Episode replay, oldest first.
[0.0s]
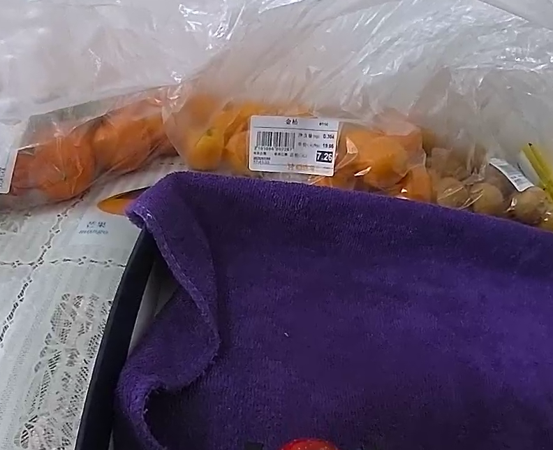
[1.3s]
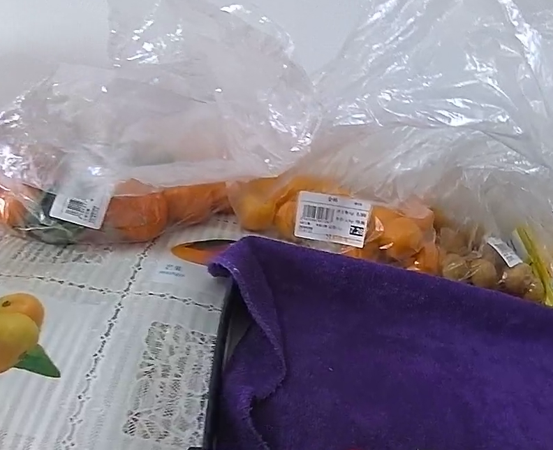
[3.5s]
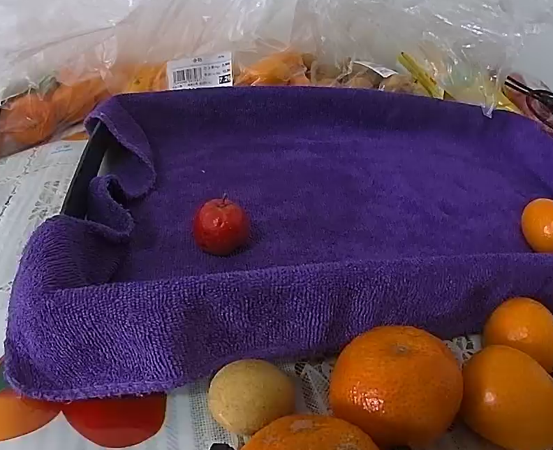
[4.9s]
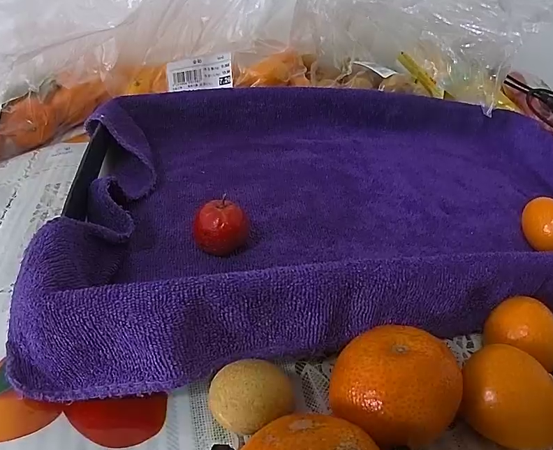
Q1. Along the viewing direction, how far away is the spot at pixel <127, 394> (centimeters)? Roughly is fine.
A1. 12

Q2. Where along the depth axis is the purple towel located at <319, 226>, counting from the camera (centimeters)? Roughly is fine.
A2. 21

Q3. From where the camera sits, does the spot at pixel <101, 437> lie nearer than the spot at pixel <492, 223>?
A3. yep

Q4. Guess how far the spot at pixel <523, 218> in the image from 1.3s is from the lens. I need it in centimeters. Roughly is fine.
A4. 31

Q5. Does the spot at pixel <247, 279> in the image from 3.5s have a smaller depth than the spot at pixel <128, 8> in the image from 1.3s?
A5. yep

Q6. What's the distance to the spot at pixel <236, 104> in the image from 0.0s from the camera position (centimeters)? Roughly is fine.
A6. 26

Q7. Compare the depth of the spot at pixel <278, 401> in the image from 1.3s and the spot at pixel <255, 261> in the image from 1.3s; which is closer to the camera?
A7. spot at pixel <278, 401> in the image from 1.3s

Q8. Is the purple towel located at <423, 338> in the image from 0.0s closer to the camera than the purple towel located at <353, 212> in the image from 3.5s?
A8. yep

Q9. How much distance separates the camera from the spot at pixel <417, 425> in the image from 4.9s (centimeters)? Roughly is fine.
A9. 10

